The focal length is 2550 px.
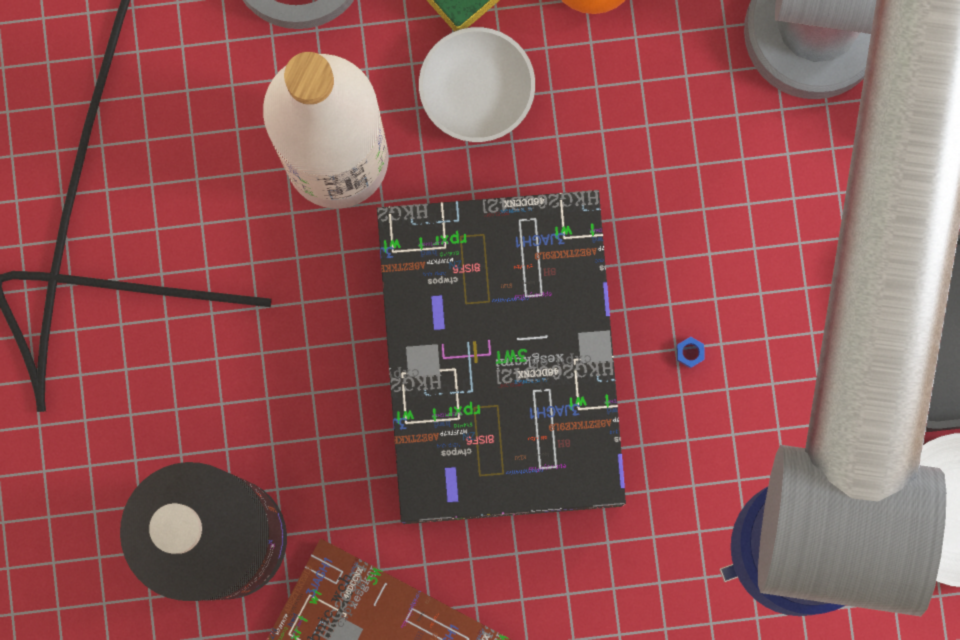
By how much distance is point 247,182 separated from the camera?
187.8 centimetres

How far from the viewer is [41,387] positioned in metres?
1.856

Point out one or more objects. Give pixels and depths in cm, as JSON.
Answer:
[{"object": "nut", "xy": [696, 345], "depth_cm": 185.5}]

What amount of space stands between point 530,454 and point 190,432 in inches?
10.06

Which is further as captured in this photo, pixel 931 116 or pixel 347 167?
pixel 347 167

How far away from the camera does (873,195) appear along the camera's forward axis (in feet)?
4.203

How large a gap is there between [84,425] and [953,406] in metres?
0.632

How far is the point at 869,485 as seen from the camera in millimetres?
1303

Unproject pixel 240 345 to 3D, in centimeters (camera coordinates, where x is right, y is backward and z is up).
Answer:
(-17.5, -186.5, -1.9)

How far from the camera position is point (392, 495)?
1853 millimetres

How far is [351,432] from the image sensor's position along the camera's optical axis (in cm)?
185.8

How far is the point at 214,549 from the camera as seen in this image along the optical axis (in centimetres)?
158.0

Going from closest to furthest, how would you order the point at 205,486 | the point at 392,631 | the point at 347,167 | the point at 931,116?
the point at 931,116
the point at 205,486
the point at 347,167
the point at 392,631

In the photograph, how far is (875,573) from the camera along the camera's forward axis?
130.4cm

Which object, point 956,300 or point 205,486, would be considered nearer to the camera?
point 205,486

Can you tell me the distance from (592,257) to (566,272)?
2.1 cm

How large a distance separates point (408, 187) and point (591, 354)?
195mm

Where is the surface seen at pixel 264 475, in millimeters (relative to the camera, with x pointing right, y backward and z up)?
(-156, -1855, -113)
